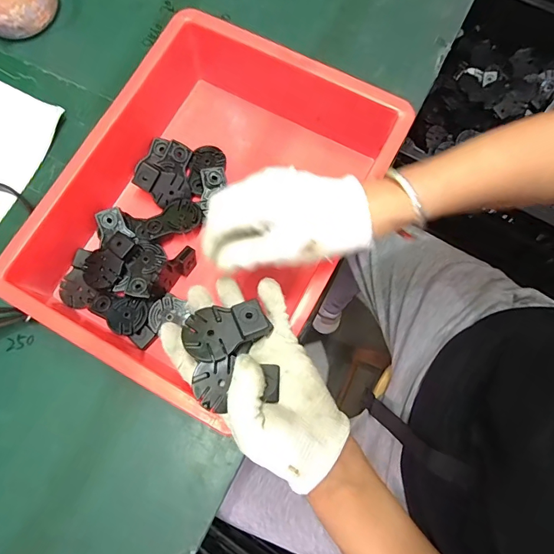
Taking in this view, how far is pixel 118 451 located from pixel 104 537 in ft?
0.25

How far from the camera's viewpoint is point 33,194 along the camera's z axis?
0.46 m

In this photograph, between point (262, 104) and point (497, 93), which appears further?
point (497, 93)

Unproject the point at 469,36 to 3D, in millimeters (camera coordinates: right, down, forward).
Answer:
(336, -422, 755)

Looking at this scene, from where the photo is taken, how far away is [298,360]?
31.7cm

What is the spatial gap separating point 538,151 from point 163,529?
45.1 cm

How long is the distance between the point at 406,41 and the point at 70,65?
420 mm

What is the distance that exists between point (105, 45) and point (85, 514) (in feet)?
1.78

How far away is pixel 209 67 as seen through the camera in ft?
1.50

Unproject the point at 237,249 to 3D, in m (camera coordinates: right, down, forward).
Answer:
(-0.030, -0.020, 0.305)

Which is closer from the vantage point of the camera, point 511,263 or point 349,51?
point 349,51

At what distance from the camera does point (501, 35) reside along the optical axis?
742mm

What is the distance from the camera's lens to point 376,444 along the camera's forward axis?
0.54 metres

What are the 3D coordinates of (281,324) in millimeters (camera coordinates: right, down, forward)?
(2, 38, 331)

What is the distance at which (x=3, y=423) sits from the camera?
0.40 meters

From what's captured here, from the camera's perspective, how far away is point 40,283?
1.362 ft

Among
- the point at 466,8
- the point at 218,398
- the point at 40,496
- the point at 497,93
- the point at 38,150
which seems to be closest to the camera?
the point at 218,398

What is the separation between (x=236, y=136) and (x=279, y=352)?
0.905 feet

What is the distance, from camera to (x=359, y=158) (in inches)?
18.76

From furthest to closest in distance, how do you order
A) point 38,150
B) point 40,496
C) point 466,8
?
1. point 466,8
2. point 38,150
3. point 40,496

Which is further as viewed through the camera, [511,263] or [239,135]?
[511,263]

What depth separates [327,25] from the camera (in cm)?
52.9

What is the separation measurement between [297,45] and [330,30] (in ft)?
0.15
